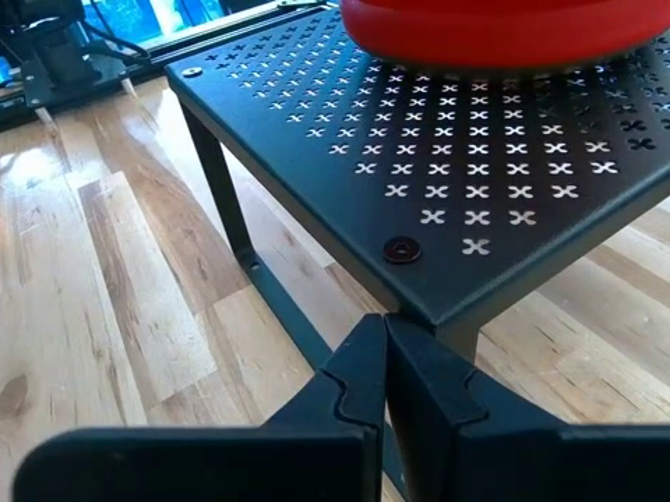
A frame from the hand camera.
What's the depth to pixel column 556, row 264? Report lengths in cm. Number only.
11
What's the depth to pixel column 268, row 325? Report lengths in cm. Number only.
27
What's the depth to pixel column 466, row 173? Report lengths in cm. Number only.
13
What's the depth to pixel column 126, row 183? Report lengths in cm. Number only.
43
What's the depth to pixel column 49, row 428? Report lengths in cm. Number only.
24
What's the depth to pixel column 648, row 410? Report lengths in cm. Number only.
20
